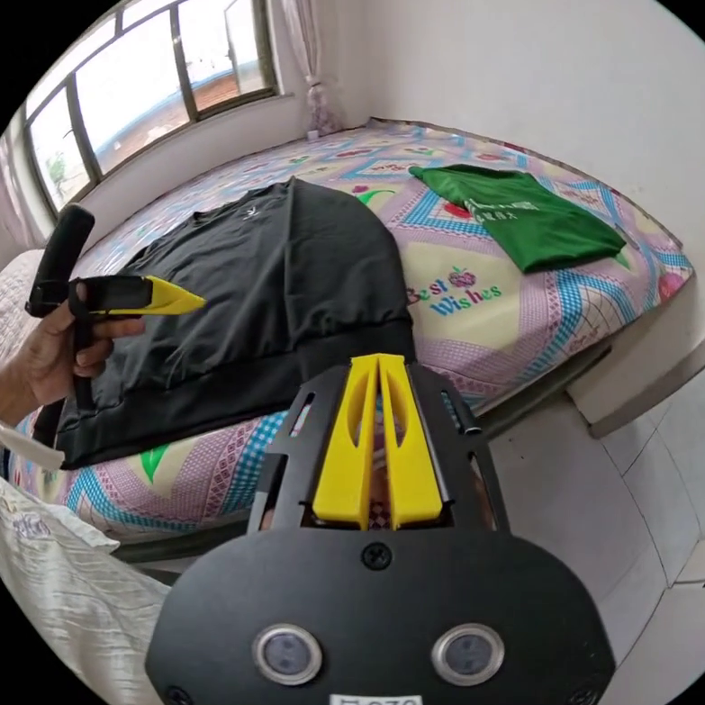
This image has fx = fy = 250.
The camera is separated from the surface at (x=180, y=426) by 35.1 cm.
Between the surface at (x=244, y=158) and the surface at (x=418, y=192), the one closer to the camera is the surface at (x=418, y=192).
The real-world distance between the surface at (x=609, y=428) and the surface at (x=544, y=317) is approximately 142.2 cm.
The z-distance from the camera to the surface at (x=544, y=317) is 35.4 cm.
